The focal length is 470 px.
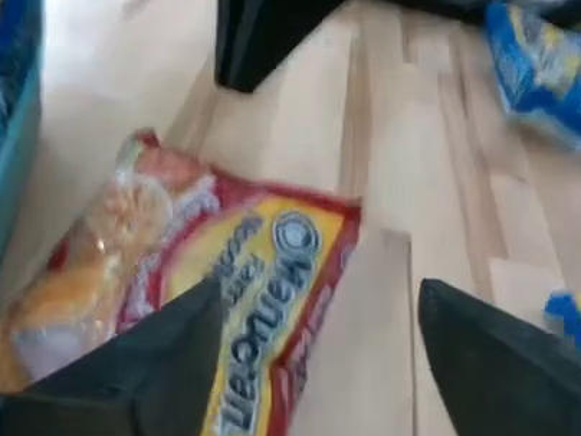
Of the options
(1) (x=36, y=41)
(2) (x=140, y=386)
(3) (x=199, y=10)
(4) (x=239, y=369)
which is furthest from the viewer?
(3) (x=199, y=10)

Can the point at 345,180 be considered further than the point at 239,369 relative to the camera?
Yes

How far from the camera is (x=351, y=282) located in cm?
22.5

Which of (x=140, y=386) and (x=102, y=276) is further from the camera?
(x=102, y=276)

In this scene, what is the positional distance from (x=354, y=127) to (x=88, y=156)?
0.534 ft

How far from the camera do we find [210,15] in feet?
1.182

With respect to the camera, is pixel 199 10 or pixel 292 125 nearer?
pixel 292 125

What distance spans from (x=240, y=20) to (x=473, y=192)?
0.579ft

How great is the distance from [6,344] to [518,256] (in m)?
0.246

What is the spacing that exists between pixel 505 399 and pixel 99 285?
128 mm

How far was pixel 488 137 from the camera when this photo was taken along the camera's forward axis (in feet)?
1.076

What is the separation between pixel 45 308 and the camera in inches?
5.81

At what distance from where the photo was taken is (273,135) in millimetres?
283

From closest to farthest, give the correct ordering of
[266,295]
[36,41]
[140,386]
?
[140,386] < [266,295] < [36,41]

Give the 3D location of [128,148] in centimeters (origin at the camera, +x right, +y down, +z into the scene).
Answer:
(-7.3, -3.1, 20.8)

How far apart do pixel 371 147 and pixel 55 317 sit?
210 mm

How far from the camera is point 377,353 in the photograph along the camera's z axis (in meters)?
0.204

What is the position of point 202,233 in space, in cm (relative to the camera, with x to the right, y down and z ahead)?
(-3.3, 0.6, 17.3)

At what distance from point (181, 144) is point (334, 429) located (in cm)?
16.8

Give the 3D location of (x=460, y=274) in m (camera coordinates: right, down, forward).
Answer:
(0.088, 0.029, 0.243)

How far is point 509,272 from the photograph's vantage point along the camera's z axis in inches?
9.87

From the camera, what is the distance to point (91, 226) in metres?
0.182

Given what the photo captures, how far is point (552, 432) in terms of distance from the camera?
0.063m
